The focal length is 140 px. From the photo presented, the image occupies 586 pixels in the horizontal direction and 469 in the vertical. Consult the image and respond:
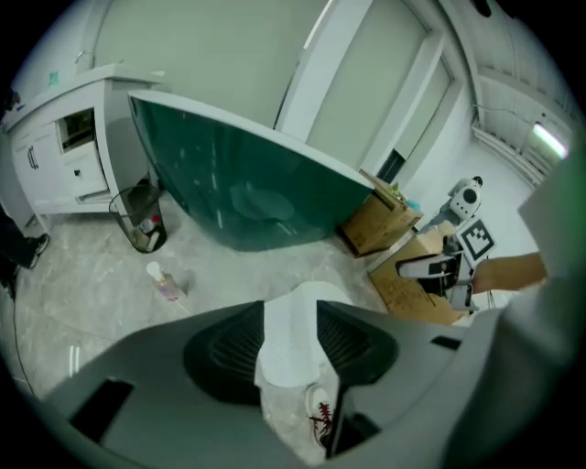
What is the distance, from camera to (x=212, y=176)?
1.011ft

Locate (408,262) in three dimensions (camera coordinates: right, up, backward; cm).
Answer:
(20.3, -5.0, -19.7)

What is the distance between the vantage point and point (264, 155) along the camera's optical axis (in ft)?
1.008

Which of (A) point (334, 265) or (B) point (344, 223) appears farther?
(B) point (344, 223)

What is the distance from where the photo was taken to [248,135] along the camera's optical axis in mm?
255

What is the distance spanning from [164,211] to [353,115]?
5.390 feet

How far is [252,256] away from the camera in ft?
2.338

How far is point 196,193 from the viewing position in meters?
0.349

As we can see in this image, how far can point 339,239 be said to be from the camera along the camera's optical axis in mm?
1110

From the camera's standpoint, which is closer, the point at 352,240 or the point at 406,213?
the point at 406,213

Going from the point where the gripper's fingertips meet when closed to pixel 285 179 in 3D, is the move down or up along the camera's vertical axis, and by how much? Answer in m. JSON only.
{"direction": "up", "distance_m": 0.217}

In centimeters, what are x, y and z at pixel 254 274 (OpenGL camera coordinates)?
(-18.8, -19.7, -64.8)

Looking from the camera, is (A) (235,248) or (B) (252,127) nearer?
(B) (252,127)

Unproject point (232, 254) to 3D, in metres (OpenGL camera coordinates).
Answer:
(-0.313, -0.104, -0.678)

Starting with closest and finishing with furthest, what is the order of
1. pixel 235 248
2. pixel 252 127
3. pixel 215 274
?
1. pixel 252 127
2. pixel 215 274
3. pixel 235 248

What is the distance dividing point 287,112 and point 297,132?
6.05 inches

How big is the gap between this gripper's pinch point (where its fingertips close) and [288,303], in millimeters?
556

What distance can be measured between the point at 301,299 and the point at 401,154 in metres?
2.110

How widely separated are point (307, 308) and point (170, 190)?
71.4 centimetres

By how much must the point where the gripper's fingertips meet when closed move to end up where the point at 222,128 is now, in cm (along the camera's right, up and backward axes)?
(-15.0, 26.9, -11.4)

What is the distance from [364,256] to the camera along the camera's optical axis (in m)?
1.073

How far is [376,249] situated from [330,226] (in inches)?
22.78

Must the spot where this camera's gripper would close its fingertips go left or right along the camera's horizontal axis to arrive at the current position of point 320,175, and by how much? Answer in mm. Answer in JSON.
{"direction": "right", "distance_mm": 84}

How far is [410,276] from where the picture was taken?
18.9cm

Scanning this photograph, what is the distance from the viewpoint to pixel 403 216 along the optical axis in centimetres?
72.3

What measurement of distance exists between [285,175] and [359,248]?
84.0 cm

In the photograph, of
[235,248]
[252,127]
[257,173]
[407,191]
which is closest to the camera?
[252,127]
